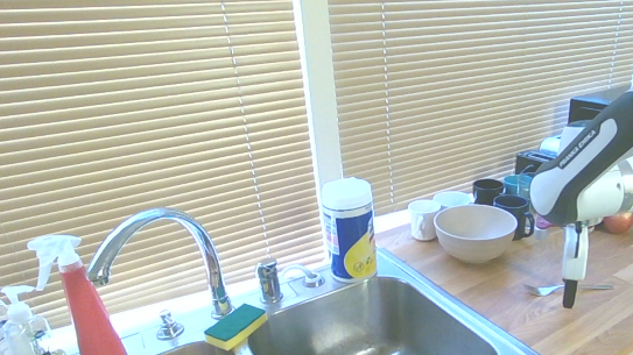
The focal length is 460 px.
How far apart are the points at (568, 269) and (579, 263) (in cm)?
2.1
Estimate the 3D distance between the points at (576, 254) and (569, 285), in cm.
10.5
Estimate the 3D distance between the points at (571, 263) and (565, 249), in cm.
2.6
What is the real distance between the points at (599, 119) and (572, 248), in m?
0.271
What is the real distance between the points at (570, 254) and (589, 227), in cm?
8.1
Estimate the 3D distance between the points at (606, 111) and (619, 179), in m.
0.152
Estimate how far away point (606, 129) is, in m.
0.556
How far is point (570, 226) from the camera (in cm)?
80.6
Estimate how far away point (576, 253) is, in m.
0.755
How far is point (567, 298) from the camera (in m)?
0.857
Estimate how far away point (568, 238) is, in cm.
77.4
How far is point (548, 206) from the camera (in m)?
0.675
